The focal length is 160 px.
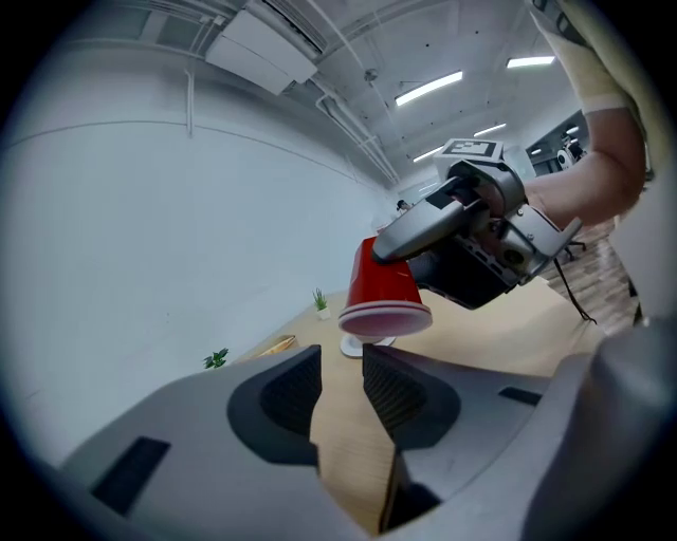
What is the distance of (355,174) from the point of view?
2935mm

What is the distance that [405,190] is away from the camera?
193.70 inches

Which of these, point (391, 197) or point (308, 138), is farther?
point (391, 197)

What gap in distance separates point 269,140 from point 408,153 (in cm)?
502.4

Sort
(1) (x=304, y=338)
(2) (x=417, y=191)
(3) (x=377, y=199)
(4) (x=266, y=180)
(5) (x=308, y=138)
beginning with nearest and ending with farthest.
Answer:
1. (1) (x=304, y=338)
2. (4) (x=266, y=180)
3. (5) (x=308, y=138)
4. (3) (x=377, y=199)
5. (2) (x=417, y=191)

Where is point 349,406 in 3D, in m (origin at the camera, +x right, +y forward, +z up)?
(0.013, 0.213, -0.224)

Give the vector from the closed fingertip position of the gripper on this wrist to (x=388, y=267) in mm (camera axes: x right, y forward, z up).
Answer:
(27, 6, 54)

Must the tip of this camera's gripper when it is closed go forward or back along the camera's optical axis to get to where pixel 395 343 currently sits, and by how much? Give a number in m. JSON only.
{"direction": "forward", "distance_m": 0.219}

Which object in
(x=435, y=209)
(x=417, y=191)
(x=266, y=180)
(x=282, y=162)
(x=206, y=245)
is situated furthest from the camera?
(x=417, y=191)

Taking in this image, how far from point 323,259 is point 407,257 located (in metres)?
1.211

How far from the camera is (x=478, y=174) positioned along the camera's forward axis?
9.1cm

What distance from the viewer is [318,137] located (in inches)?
82.86

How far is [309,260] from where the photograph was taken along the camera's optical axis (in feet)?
3.854

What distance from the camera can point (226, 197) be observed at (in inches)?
29.83

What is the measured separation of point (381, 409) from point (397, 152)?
5980mm

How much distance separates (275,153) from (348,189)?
1334 mm

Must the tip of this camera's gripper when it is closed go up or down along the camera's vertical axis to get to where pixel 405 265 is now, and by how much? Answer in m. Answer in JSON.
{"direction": "up", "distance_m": 0.056}

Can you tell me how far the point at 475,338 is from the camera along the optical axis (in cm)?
22.7

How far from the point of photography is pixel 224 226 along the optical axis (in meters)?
0.717

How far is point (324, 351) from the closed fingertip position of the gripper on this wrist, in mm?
359

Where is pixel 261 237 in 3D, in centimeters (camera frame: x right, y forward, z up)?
(-47.9, 89.4, 19.3)

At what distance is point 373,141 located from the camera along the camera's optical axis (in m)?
2.671

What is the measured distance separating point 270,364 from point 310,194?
1.601 m

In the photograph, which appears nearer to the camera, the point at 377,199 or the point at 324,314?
the point at 324,314

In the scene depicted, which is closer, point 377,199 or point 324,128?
point 324,128

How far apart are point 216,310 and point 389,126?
5.015 m

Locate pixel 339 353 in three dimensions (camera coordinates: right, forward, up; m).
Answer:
(-0.006, 0.381, -0.217)
